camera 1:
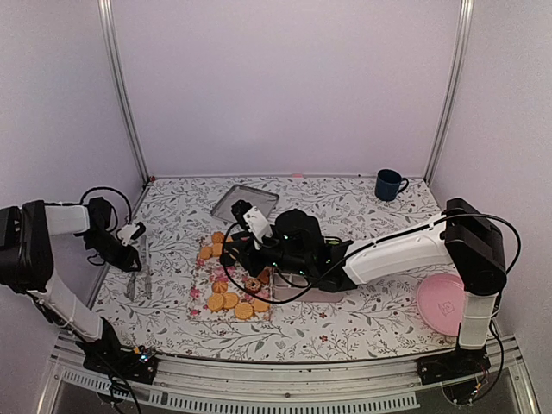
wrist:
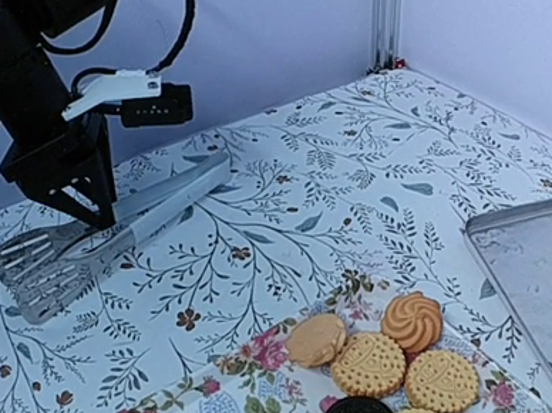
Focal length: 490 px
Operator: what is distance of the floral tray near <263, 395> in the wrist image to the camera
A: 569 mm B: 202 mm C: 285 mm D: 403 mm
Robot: C: 285 mm
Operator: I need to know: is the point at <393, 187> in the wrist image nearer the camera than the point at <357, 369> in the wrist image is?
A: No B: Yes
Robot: A: No
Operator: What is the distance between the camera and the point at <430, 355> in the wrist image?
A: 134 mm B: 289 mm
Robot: B: 289 mm
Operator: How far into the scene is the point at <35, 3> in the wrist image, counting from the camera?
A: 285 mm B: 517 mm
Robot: A: 285 mm
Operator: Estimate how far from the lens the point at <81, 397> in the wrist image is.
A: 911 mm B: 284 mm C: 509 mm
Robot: B: 284 mm
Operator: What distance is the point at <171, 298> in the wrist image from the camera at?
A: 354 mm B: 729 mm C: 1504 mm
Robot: A: 354 mm
